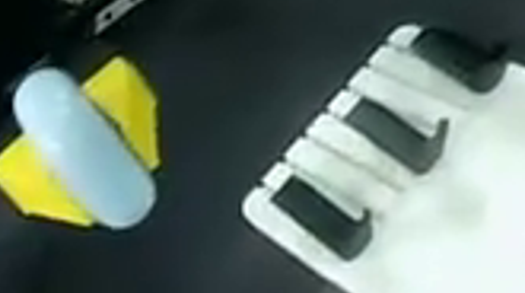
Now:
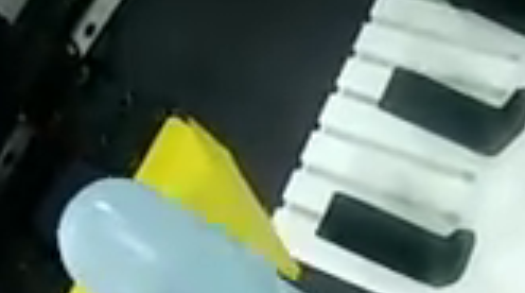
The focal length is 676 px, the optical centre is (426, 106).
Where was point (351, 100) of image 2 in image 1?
[334, 120]
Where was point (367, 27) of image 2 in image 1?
[363, 70]
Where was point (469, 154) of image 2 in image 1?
[405, 172]
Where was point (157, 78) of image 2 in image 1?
[205, 83]
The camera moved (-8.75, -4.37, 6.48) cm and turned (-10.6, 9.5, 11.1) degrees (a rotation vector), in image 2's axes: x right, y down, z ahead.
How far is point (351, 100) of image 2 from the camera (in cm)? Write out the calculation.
In image 1: (334, 120)
Lens distortion: small
Corrected for the turn = (334, 120) rotated by (10.6, -9.5, -11.1) degrees = (207, 22)
Parallax in x = 207 - 351 = -144 px
Pixels from centre = 207 - 426 = -219 px
Depth = (focal length * move right - pixels from centre * move ahead) / parallax = (676 * (-8.75) - (-219) * 6.48) / (-144) = (-5915 - (-1419.12)) / (-144) = -4495.88 / (-144) = 31.2 cm
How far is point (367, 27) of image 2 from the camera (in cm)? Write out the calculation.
In image 1: (363, 70)
Lens distortion: small
Corrected for the turn = (363, 70) rotated by (10.6, -9.5, -11.1) degrees = (226, -36)
Parallax in x = 226 - 367 = -141 px
Pixels from centre = 226 - 426 = -200 px
Depth = (focal length * move right - pixels from centre * move ahead) / parallax = (676 * (-8.75) - (-200) * 6.48) / (-141) = (-5915 - (-1296)) / (-141) = -4619 / (-141) = 32.8 cm
